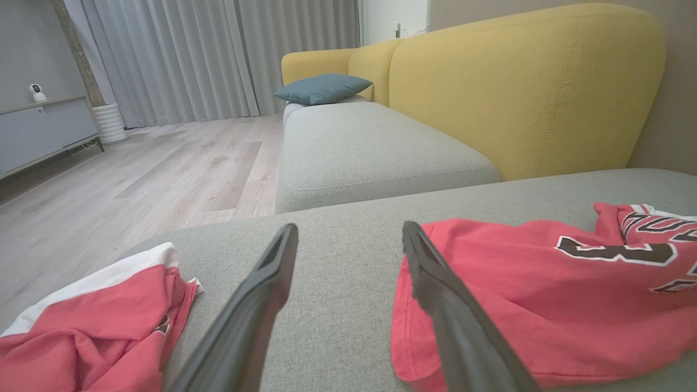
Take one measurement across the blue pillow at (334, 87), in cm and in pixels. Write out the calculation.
True span ≈ 65.6 cm
Edge pixels: (274, 94), (372, 83)
Span in pixels = sqrt((372 - 274)^2 + (94 - 83)^2) = 99 px
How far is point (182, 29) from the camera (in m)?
2.963
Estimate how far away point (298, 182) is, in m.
0.627
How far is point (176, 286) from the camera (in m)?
0.254
